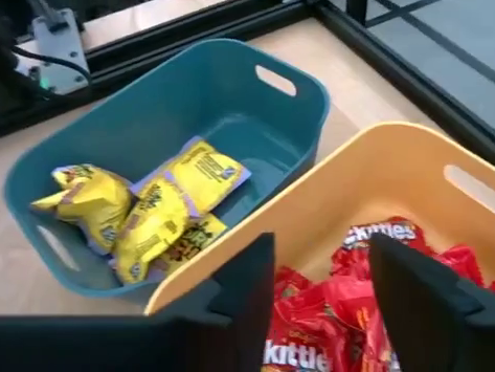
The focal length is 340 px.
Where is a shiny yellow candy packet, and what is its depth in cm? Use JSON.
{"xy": [92, 203], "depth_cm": 23.5}
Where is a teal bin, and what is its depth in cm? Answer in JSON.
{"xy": [203, 95], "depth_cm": 31.1}
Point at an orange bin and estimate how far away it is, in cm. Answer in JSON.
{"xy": [401, 172], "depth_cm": 24.3}
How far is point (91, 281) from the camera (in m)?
0.207
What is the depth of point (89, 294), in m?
0.171
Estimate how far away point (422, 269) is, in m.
0.078
